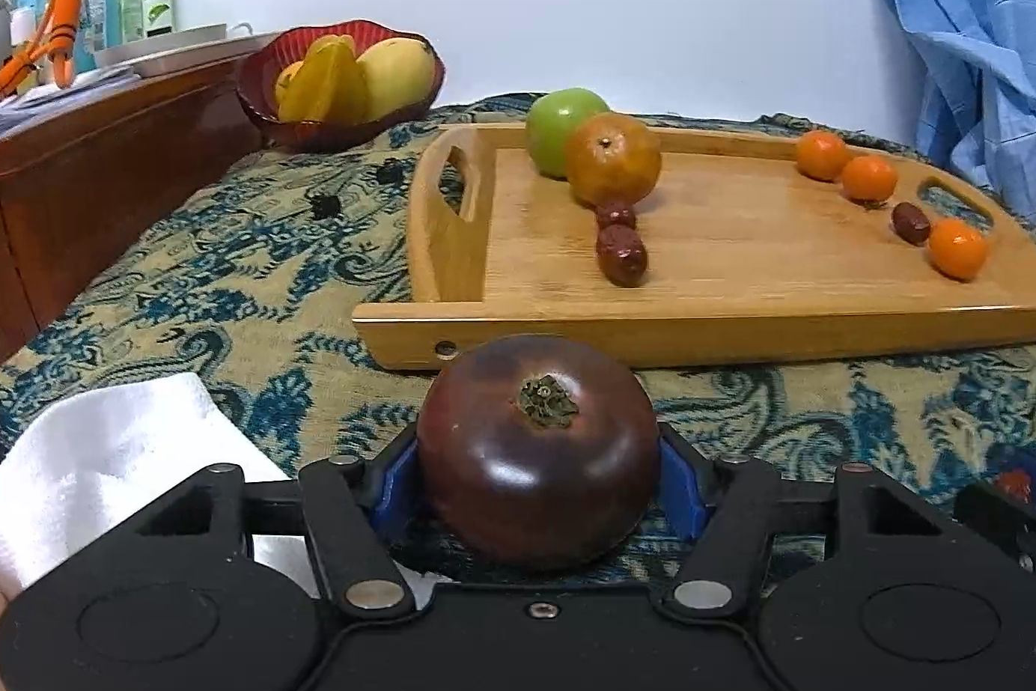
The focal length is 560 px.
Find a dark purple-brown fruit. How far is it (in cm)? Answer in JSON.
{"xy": [537, 451], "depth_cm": 11.6}
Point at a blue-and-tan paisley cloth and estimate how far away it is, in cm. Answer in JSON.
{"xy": [247, 275], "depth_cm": 26.5}
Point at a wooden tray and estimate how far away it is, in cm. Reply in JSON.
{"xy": [733, 321], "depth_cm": 19.2}
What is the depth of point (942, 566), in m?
0.055
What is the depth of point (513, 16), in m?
0.693
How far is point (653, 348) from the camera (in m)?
0.197
